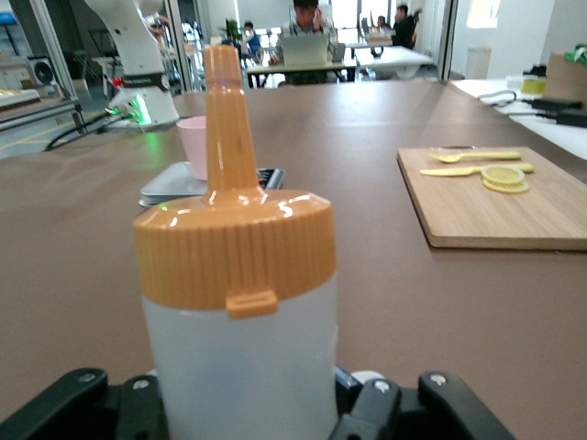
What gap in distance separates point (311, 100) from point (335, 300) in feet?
4.240

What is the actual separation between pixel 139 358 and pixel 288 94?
4.302 ft

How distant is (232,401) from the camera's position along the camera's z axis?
8.4cm

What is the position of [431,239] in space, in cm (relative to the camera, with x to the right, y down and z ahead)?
(15.6, 2.1, 40.8)

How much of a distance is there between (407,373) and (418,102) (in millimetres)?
1067

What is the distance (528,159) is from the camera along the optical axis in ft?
1.949

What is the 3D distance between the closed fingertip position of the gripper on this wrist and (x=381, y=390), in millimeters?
68

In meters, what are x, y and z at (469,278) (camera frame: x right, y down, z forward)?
(0.175, 0.057, 0.357)

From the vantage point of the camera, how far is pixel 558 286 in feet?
1.110

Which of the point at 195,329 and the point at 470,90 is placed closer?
the point at 195,329

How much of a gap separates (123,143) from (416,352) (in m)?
0.890

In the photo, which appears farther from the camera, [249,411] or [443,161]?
[443,161]

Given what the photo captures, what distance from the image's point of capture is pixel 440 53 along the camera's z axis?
1521mm

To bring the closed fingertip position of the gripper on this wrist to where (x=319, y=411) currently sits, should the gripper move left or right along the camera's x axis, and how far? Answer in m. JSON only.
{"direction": "right", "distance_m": 0.017}

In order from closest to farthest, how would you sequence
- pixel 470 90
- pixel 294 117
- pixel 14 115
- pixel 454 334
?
1. pixel 454 334
2. pixel 294 117
3. pixel 470 90
4. pixel 14 115

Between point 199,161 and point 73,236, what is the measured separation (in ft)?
0.660

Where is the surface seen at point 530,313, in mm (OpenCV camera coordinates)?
(207, 81, 309)

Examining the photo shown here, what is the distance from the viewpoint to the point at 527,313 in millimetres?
311

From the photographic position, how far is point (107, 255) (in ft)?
1.442

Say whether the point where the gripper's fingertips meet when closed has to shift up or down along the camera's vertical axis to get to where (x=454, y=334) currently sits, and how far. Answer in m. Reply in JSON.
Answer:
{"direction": "down", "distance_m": 0.034}

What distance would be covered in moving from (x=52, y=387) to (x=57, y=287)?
1.156 ft

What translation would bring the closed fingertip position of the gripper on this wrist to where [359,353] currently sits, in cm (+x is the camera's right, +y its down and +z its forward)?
(6.1, 4.6, 11.9)

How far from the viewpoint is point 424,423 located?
0.095 metres

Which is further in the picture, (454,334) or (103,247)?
(103,247)

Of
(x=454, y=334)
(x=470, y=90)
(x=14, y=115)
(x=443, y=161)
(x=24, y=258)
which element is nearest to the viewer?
(x=454, y=334)

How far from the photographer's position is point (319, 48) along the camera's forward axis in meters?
2.593

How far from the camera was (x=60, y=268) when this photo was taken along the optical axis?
0.419 meters
